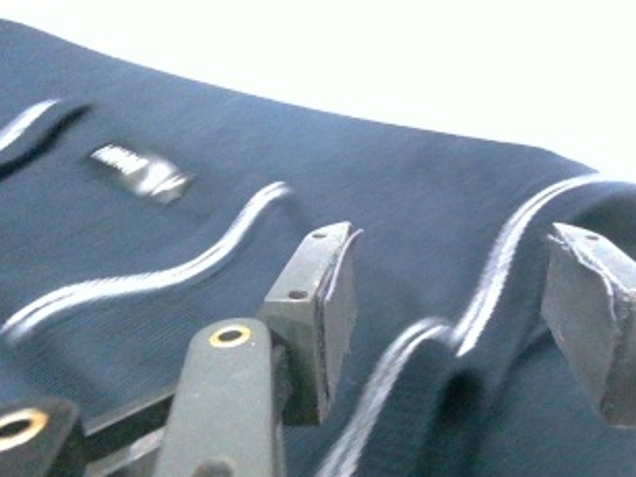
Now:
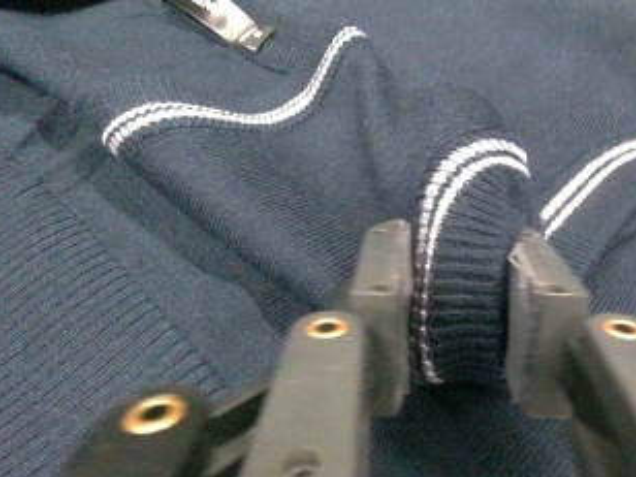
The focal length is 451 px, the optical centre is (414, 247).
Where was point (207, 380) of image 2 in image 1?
hidden
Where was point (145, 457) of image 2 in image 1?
on the gripper
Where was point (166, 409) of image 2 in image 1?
on the gripper
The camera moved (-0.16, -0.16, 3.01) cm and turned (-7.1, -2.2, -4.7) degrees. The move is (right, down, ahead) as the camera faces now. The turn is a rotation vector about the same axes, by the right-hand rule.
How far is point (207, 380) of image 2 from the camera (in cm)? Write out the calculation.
Match in image 1: hidden, so can't triangulate
Estimated depth ≈ 10.6 cm
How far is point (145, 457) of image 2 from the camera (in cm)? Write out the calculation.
Match in image 1: it moves with the camera, so can't triangulate
Estimated depth ≈ 5.0 cm
